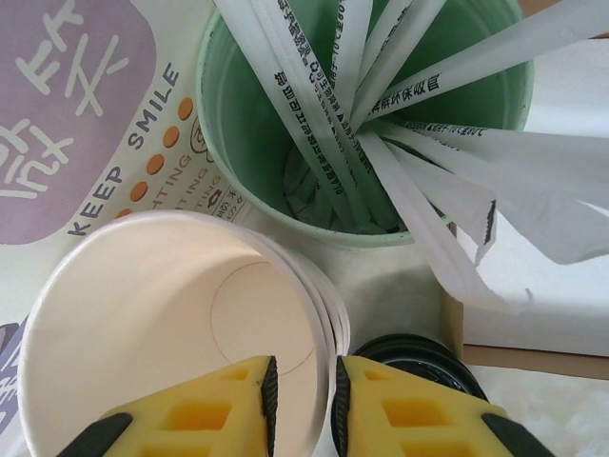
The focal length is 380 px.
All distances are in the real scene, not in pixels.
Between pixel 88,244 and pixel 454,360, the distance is 7 in.
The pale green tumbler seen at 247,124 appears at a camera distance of 7 in.
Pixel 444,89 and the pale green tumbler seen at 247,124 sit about 3 in from each other.
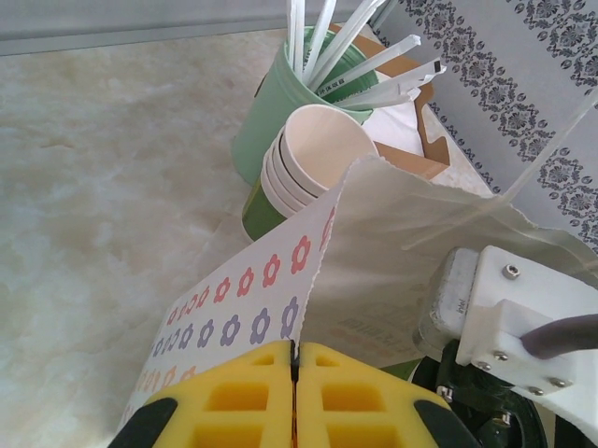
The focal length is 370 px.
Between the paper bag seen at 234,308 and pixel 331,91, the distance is 12 in.
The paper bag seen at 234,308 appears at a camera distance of 6 in.
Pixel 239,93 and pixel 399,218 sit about 15 in from each other.
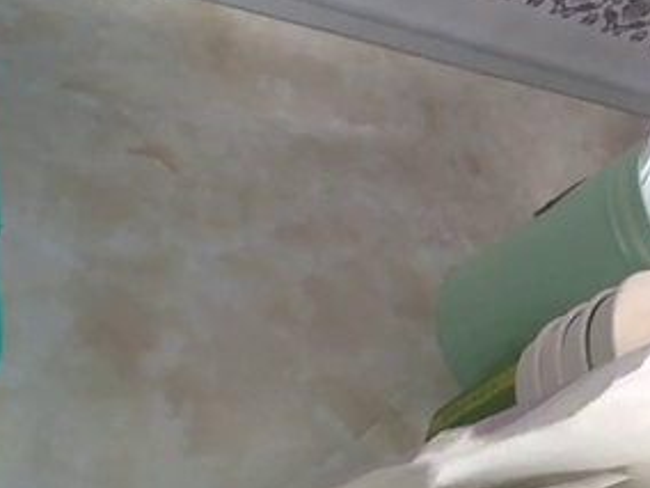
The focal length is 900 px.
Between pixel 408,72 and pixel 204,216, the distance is 8 in.
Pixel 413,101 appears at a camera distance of 23 in.
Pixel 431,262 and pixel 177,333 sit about 7 in from each other.
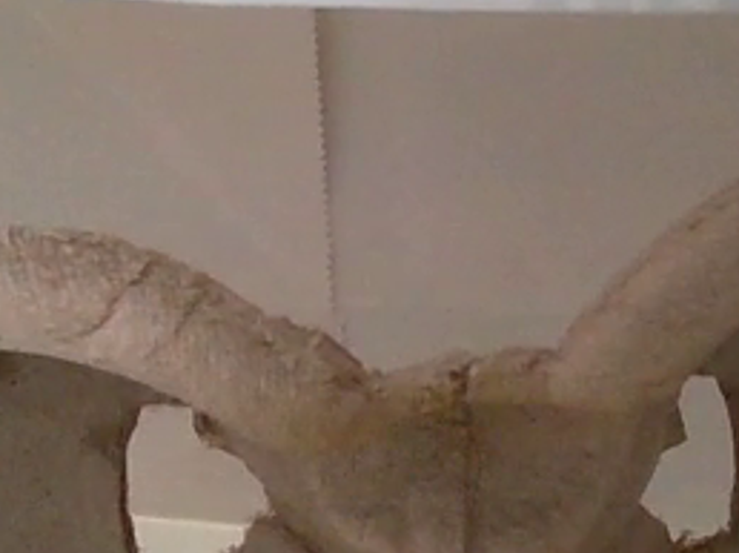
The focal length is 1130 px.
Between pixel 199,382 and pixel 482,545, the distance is 1 in.
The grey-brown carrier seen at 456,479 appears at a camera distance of 3 in.
